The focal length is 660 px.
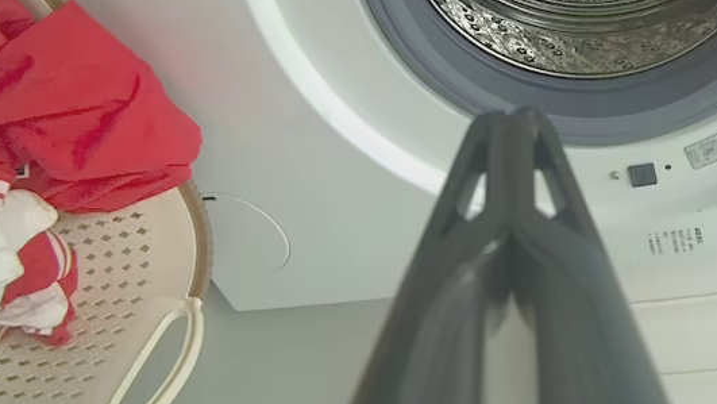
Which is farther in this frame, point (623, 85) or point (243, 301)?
point (243, 301)

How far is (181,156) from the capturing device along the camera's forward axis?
0.54m

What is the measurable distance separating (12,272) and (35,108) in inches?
4.07

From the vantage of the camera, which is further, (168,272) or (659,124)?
(168,272)

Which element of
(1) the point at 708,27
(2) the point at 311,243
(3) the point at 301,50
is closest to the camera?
(1) the point at 708,27

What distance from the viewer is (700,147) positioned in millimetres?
496

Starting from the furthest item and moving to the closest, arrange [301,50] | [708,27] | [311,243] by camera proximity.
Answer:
1. [311,243]
2. [301,50]
3. [708,27]

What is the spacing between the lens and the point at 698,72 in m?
0.47

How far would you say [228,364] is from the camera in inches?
32.34

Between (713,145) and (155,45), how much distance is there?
0.45 meters

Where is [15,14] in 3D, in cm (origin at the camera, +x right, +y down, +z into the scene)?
(-21.0, -11.9, 45.7)

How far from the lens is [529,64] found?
541mm

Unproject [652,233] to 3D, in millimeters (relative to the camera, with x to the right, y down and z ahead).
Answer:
(249, 32, 546)

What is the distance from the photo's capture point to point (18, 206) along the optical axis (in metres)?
0.52

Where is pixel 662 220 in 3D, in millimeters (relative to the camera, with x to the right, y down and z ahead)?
(254, 21, 536)

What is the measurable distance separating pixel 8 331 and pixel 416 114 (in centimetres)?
32.6

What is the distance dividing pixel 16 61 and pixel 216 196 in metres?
0.23

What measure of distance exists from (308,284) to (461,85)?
0.29 meters

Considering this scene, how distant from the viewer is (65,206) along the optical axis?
0.56m

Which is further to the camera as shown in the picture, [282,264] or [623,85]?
[282,264]

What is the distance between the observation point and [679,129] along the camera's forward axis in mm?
492

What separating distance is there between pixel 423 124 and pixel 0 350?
0.34 m

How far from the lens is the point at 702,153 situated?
19.62 inches
